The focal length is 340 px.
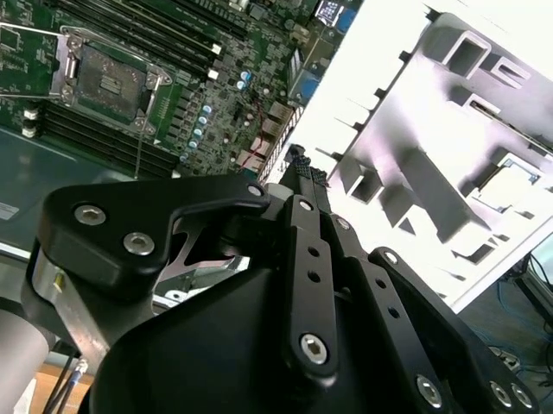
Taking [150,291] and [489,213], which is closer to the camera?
[150,291]

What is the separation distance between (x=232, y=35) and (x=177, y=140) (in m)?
0.116

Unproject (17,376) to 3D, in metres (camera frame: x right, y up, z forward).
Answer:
(-0.286, -0.191, 0.377)

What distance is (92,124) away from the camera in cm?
34.4

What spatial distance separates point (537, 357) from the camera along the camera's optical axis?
6.260ft

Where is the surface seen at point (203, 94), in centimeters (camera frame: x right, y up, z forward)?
(-6.9, 10.7, 32.9)

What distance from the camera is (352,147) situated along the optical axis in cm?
37.1

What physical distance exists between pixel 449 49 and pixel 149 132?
28.7 centimetres

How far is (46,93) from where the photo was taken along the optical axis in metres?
0.331

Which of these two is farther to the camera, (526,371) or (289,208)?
(526,371)

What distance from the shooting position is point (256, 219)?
0.109 meters

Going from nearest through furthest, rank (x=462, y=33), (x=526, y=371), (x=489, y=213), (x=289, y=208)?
(x=289, y=208) → (x=462, y=33) → (x=489, y=213) → (x=526, y=371)

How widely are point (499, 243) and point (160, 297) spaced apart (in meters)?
0.425

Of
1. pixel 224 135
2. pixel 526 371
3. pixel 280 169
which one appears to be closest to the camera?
pixel 280 169

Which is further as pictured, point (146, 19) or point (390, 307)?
point (146, 19)

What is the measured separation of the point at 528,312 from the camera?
1.713m

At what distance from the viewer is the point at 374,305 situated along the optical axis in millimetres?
83

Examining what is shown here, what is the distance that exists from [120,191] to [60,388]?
54.4 centimetres

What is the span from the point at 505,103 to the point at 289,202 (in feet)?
1.090

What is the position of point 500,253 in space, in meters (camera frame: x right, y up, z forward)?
(0.302, -0.064, 0.454)

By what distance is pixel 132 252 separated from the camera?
71mm

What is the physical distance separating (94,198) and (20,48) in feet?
1.085

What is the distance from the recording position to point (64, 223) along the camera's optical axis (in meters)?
0.070
